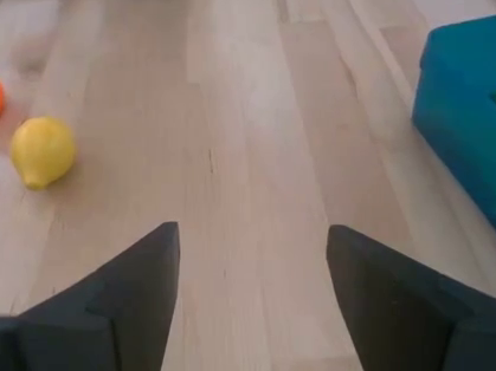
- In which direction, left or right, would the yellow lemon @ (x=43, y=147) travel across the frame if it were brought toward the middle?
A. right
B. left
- A
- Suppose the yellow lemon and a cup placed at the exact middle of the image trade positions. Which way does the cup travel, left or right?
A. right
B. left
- B
